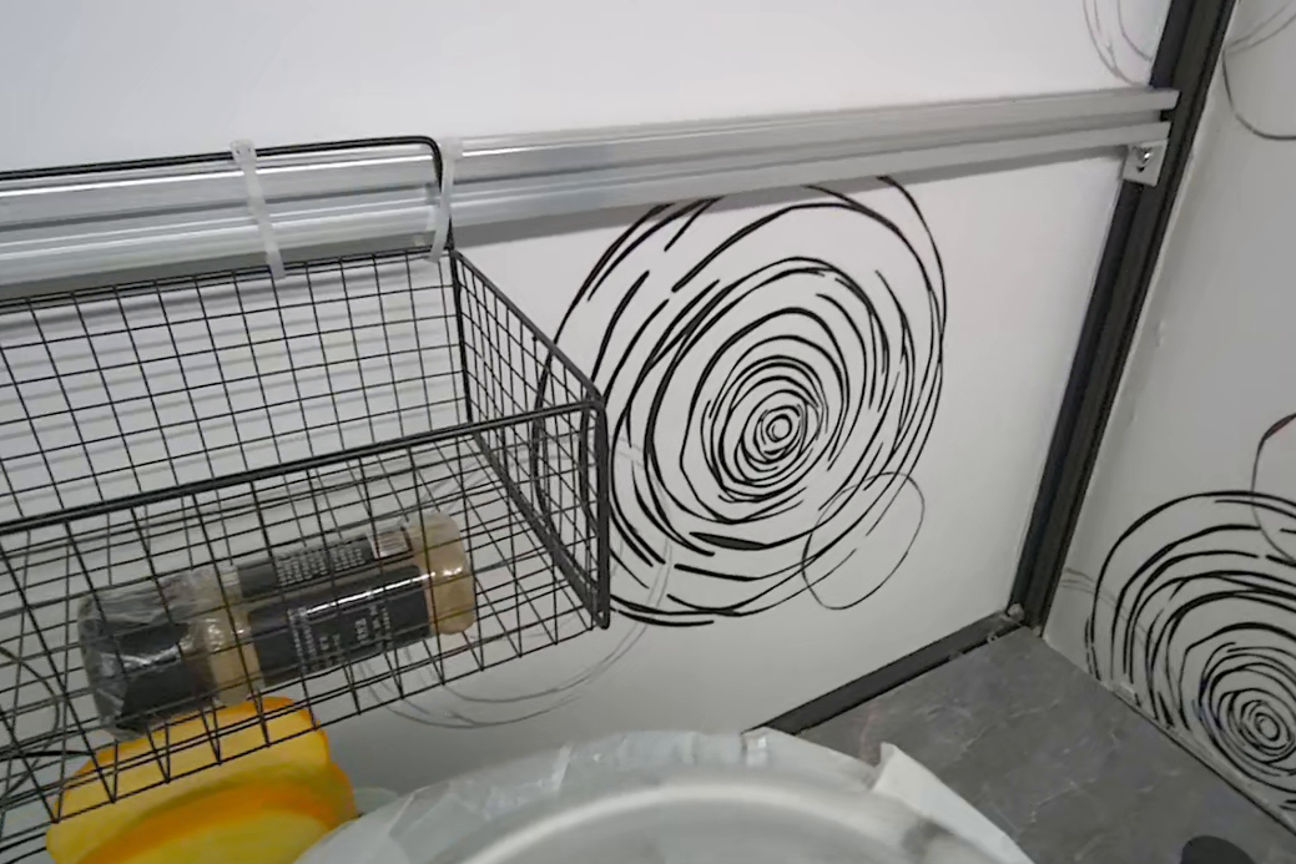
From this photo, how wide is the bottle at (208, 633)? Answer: about 37 mm
